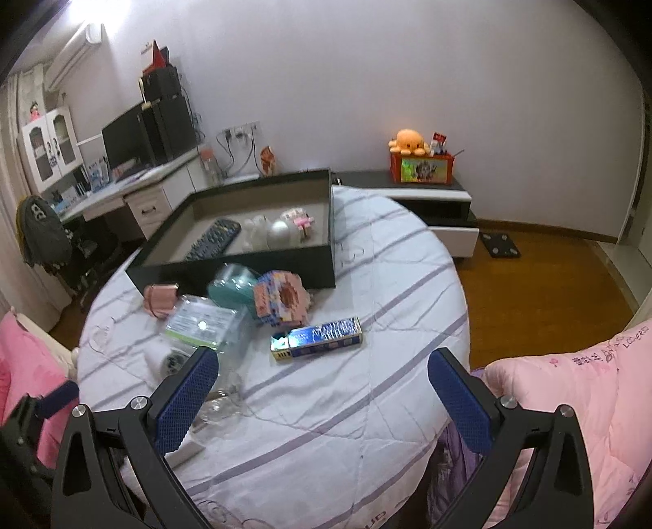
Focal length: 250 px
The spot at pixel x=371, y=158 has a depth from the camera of 1334 millimetres.
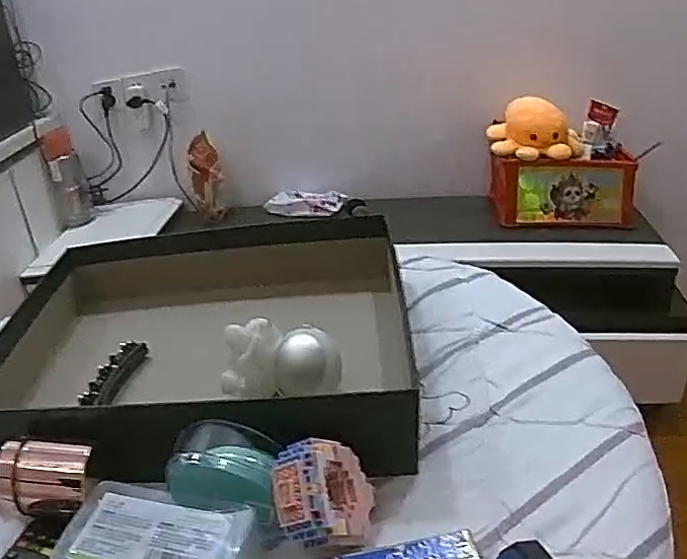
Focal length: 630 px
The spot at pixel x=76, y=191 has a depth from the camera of 1509 millimetres.
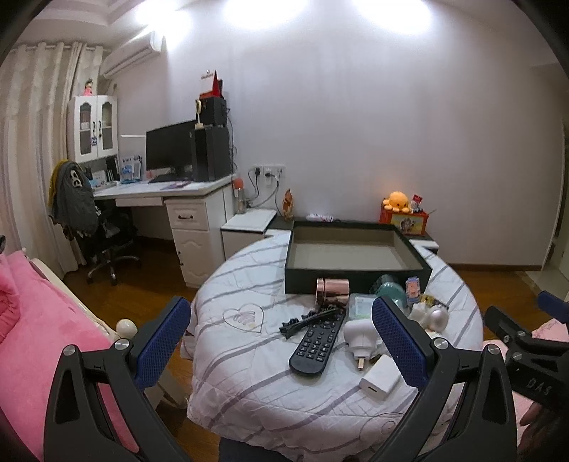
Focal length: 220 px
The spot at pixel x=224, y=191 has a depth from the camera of 1458 millimetres.
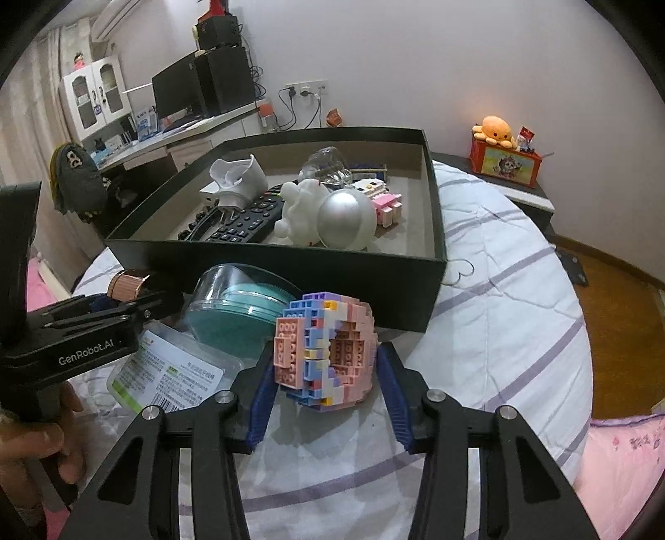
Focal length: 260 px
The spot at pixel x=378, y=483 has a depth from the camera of 89 millimetres.
